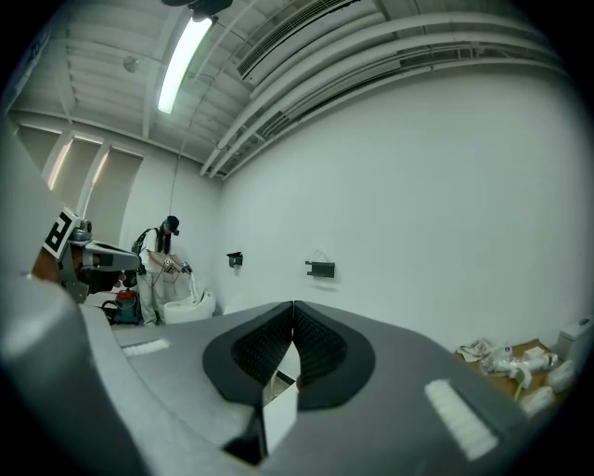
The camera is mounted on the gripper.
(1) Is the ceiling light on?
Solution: Yes, the long ceiling light is glowing.
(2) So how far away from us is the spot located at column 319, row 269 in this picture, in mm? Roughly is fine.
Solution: 1039
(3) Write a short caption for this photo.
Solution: Gripper's view of a white-walled workroom
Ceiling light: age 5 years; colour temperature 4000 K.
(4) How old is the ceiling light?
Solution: The ceiling light is 5 years old.
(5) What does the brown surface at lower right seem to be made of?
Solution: It looks like wood or cardboard.
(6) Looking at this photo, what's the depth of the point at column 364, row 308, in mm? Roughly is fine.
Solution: 818
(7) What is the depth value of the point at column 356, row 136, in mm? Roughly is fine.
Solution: 1007
